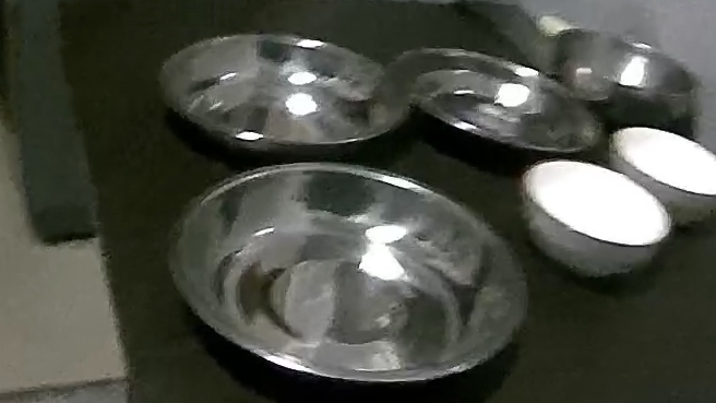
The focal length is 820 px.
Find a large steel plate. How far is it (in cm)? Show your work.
Position in the image: (348, 282)
Endpoints: (170, 247), (526, 301)
Span in pixels = sqrt((526 - 170)^2 + (301 - 247)^2) = 360 px
True span: about 16.2 cm
Distance = focal length * true span / span in pixels = 820 * 16.2 / 360 = 36.9 cm
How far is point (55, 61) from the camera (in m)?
1.40
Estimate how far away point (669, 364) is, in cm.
37.0
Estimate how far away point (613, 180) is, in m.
0.46
